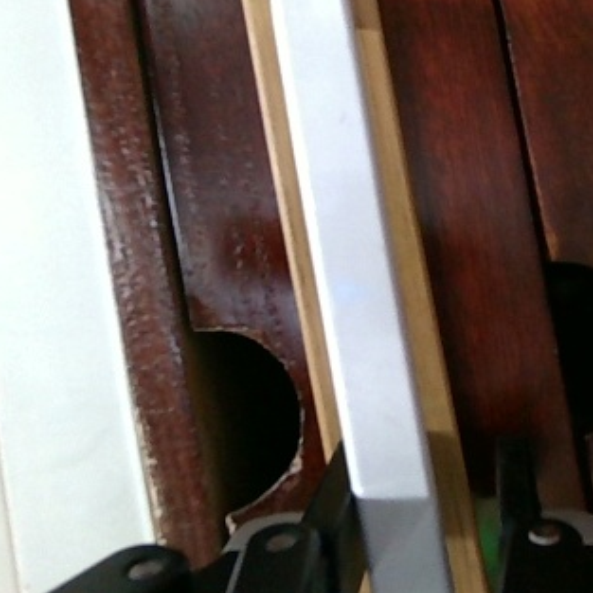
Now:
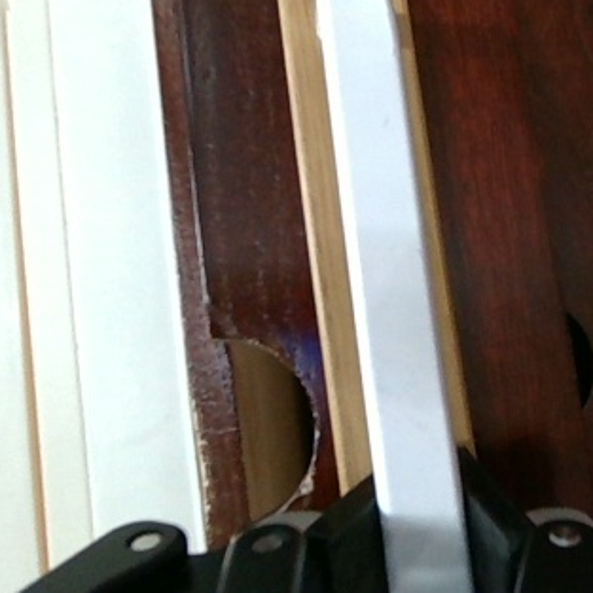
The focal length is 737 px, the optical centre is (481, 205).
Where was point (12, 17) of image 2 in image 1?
out of view
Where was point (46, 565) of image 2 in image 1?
out of view
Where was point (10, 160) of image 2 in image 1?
out of view
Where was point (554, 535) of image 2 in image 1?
on the gripper
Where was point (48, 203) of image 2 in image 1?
out of view
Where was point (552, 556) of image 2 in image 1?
on the gripper
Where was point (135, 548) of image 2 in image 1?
on the gripper
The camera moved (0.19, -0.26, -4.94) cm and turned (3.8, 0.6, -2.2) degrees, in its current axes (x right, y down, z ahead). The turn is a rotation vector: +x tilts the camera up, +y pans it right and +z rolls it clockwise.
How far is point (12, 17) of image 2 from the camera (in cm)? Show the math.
Match in image 1: out of view, so can't triangulate
Depth by eye ≈ 21.0 cm
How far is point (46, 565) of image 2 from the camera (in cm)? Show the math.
Match in image 1: out of view, so can't triangulate
Depth by eye ≈ 19.6 cm
